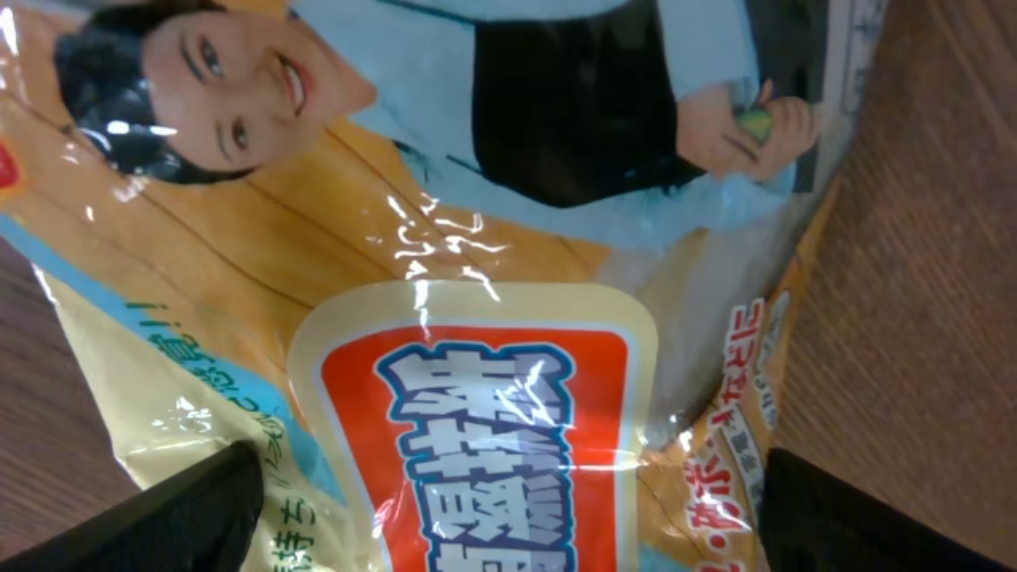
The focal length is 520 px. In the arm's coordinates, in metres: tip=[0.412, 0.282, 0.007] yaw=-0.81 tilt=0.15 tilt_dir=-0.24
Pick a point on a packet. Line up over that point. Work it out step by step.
Packet: at (534, 166)
Spot straight below the gripper: (502, 473)
Gap right in the picture ≈ 0.001 m
Gap up in the picture ≈ 0.058 m
Picture right, in the arm's axes = (cos(yaw), sin(yaw)) = (cos(-0.81), sin(-0.81)) = (0.689, -0.724)
Picture up, in the arm's axes = (-sin(yaw), cos(yaw)) = (0.724, 0.689)
Move = gap right × picture right + gap up × picture up = 0.001 × (0.689, -0.724) + 0.058 × (0.724, 0.689) = (0.043, 0.039) m
Target = tip + move = (0.412, 0.282) + (0.043, 0.039) = (0.455, 0.321) m
Distance to move = √(0.043² + 0.039²) = 0.058 m
Already lined up (within 0.02 m)? 0.058 ≥ 0.02, so no
